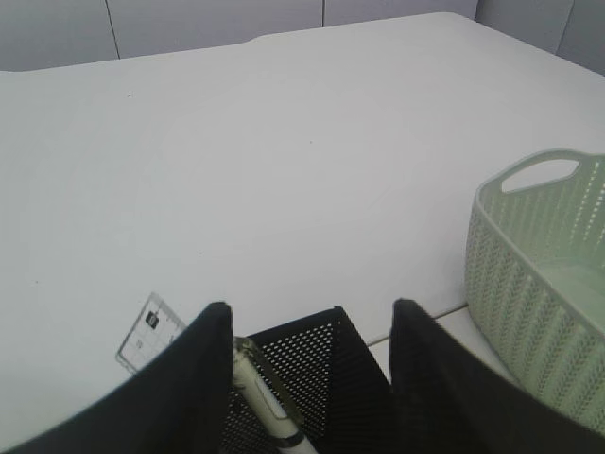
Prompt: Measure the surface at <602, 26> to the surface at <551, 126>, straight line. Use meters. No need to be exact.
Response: 0.51 meters.

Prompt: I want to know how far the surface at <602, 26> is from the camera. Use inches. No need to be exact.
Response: 35 inches.

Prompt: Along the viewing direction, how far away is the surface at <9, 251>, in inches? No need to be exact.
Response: 14 inches.

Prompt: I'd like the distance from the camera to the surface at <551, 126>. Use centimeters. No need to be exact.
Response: 54 centimeters.

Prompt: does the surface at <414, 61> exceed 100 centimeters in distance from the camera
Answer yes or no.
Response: No.

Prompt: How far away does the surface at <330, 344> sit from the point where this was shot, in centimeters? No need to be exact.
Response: 20 centimeters.

